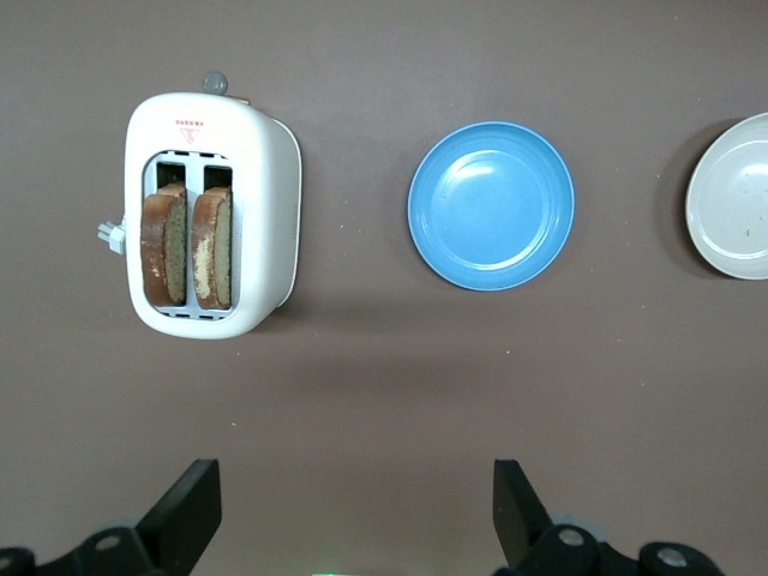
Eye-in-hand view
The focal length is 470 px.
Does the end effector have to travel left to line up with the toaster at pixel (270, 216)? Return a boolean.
True
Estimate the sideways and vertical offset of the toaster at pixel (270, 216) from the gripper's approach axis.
Left by 3.8 in / up by 4.3 in.
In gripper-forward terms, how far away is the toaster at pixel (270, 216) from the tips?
Approximately 10.7 in.
